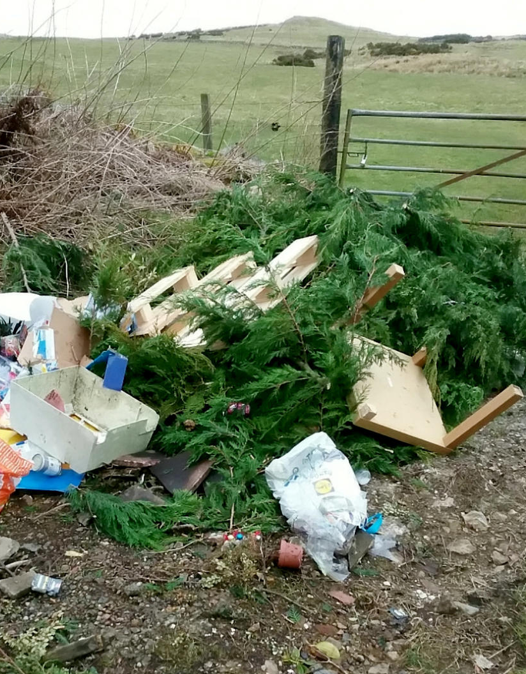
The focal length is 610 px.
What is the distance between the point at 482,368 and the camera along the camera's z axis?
341 cm

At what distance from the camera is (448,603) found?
2.17m

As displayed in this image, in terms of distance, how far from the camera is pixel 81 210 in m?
5.19

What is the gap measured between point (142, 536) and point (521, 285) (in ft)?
10.1

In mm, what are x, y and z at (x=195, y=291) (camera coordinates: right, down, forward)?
(-358, -240, 3195)

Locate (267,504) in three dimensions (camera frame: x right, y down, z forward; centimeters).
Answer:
(2, 70, 251)

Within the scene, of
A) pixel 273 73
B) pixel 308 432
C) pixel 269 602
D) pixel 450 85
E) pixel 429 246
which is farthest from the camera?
pixel 450 85

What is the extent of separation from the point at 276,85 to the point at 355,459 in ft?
16.1

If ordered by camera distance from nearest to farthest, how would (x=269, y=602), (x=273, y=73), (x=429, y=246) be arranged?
(x=269, y=602), (x=429, y=246), (x=273, y=73)

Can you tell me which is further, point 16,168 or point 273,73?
point 273,73

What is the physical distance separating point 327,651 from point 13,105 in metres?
4.97

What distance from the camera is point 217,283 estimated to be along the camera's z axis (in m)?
3.19

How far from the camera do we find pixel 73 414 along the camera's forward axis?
9.80 ft

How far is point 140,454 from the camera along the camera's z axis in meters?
2.77

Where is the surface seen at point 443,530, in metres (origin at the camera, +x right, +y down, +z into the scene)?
(0.77, 0.83, 2.58)

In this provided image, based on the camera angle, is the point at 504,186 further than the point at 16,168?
Yes

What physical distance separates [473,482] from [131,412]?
1662 millimetres

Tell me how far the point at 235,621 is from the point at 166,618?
0.75 ft

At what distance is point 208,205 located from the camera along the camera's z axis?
18.2 ft

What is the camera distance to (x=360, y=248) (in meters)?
3.55

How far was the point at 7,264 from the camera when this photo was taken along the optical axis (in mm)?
4208

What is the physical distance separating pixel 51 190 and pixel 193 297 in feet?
9.15
